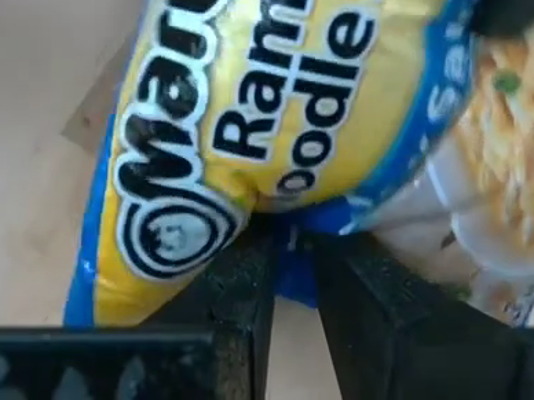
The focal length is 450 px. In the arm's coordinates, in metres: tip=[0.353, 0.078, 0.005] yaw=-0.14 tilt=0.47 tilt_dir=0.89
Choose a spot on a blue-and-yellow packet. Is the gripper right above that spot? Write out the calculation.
Blue-and-yellow packet: pixel (275, 110)
Spot straight below the gripper: (281, 230)
Offset right in the picture ≈ -0.017 m
Offset up in the picture ≈ 0.024 m
Picture right, in the arm's axes = (cos(yaw), sin(yaw)) = (cos(-0.14), sin(-0.14)) = (0.990, -0.140)
Picture up, in the arm's axes = (-sin(yaw), cos(yaw)) = (0.140, 0.990)
Move = offset right * picture right + offset up * picture up = -0.017 * (0.990, -0.140) + 0.024 * (0.140, 0.990) = (-0.013, 0.026) m
Target = tip + move = (0.353, 0.078) + (-0.013, 0.026) = (0.340, 0.104) m
Length of the move = sqrt((-0.013)^2 + 0.026^2) = 0.029 m
Lined up (within 0.02 m)? 0.029 >= 0.02, so no
